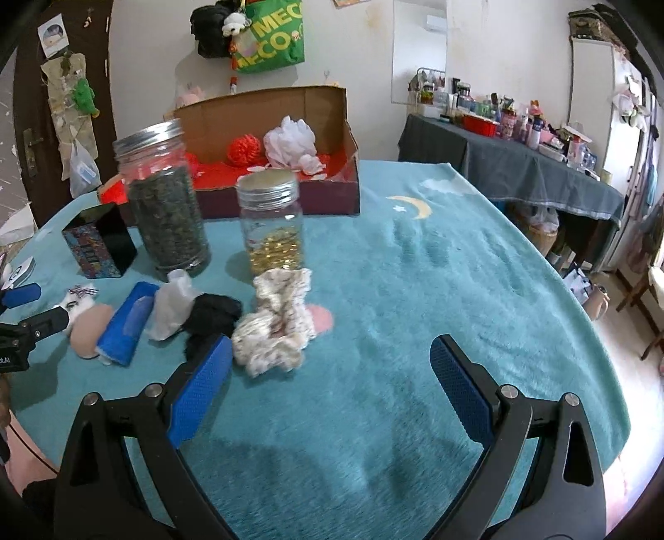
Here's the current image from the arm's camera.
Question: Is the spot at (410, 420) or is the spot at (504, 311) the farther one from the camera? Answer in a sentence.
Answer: In terms of distance to the camera, between the spot at (410, 420) and the spot at (504, 311) the larger belongs to the spot at (504, 311).

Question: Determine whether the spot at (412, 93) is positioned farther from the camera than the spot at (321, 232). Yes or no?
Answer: yes

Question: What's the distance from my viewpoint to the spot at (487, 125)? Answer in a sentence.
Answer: The spot at (487, 125) sits 791 millimeters from the camera.

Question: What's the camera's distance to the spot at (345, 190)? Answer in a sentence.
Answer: The camera sees the spot at (345, 190) at a depth of 251 millimeters.

